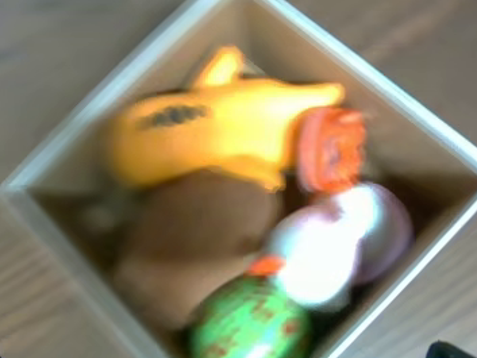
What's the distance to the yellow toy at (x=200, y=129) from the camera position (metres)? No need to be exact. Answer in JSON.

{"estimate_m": 0.26}

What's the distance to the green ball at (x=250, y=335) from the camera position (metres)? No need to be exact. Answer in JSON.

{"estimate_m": 0.23}

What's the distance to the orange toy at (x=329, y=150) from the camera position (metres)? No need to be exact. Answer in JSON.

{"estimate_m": 0.26}

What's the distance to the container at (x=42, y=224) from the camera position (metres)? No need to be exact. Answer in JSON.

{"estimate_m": 0.24}

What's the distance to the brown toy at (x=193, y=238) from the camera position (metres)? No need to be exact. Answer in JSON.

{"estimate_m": 0.25}

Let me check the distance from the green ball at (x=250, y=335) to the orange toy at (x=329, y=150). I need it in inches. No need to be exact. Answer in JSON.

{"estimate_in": 5}

